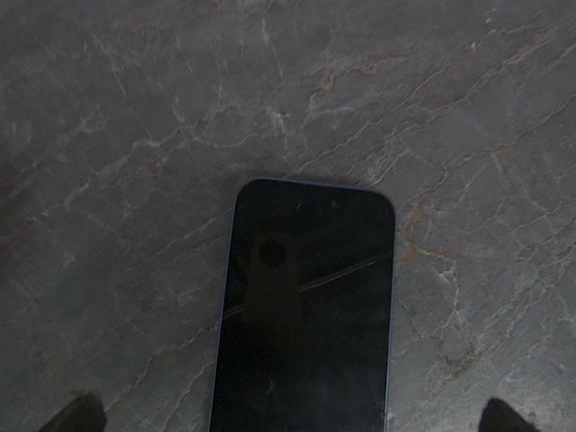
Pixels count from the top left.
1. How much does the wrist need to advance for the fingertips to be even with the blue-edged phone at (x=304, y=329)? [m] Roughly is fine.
0.06
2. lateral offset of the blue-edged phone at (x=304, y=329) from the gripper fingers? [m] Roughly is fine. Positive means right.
0.01
